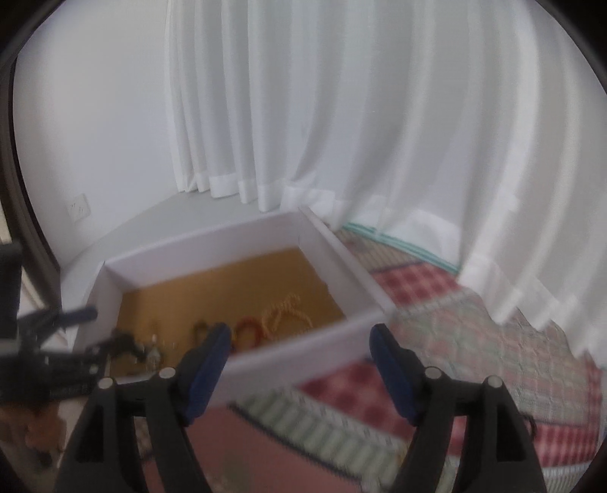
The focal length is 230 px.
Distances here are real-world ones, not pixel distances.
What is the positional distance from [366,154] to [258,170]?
32.4 centimetres

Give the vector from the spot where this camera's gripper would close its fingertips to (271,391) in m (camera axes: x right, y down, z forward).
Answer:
(-0.041, 0.144, 0.157)

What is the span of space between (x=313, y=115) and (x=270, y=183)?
0.26 metres

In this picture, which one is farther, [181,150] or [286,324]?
[181,150]

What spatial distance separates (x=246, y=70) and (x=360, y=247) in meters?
0.59

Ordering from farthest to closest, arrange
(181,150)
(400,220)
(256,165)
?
(181,150) > (256,165) > (400,220)

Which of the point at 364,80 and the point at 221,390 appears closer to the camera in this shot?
the point at 221,390

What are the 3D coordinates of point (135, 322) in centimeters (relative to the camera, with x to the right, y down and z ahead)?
(-33.1, 12.2, 37.3)

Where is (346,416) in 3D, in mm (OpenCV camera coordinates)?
(61, 205, 253)

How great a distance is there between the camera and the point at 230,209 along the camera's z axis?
747 millimetres

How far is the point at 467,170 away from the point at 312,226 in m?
0.35

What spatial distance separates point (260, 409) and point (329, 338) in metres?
0.14

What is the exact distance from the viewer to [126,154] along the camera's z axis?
2.157 feet

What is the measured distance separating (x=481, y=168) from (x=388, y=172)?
0.21 m

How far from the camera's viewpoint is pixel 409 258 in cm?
49.9

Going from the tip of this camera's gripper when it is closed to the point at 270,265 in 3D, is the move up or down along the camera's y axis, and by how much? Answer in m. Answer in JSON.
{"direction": "up", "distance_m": 0.028}

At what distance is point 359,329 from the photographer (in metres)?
0.26

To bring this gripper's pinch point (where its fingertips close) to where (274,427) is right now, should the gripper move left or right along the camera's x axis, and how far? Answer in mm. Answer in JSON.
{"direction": "left", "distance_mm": 34}

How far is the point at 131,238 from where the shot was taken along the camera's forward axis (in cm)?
64.9

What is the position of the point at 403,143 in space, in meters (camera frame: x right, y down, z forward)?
(0.206, -0.234, 0.386)

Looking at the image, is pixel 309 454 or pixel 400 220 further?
pixel 400 220

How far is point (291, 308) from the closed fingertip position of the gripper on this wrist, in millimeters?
278

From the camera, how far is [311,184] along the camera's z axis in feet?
1.92

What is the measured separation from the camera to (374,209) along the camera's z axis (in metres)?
0.55

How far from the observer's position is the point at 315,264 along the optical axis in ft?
1.52

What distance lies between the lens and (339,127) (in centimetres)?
45.5

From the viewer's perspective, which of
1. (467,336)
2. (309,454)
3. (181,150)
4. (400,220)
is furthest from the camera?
(181,150)
